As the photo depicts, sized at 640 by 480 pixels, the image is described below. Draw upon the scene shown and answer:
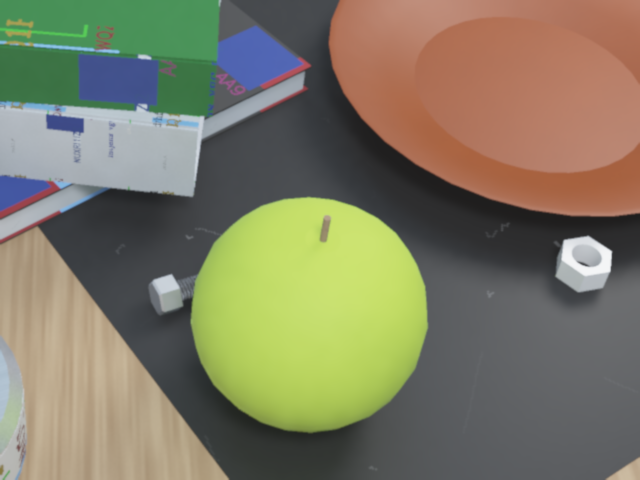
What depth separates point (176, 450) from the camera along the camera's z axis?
0.432 meters

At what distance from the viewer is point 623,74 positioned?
60.0 centimetres

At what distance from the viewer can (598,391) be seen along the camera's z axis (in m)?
0.472

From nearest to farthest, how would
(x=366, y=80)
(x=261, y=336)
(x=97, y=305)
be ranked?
(x=261, y=336), (x=97, y=305), (x=366, y=80)

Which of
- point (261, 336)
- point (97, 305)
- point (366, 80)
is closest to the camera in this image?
point (261, 336)

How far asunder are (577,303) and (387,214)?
84 millimetres

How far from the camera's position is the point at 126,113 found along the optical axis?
0.470 metres

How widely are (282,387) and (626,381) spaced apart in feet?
0.488

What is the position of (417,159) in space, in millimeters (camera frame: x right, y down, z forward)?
(40, -33, 517)

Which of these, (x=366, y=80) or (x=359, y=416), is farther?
(x=366, y=80)

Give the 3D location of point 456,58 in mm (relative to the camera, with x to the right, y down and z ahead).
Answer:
(64, -85, 592)

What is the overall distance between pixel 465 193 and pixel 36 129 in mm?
180

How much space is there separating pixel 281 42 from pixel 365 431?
7.87 inches

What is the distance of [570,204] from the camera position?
0.513 meters

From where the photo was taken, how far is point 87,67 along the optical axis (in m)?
0.456

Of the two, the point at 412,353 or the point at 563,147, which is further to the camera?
the point at 563,147

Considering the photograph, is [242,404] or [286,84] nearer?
[242,404]

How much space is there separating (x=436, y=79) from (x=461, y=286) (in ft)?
0.399

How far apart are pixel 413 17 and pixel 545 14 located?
0.228ft

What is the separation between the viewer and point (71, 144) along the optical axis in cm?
47.7

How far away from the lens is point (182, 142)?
0.474 metres

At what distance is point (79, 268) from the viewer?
48.1cm

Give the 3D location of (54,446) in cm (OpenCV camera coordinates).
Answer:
(-8.9, 6.9, 42.7)
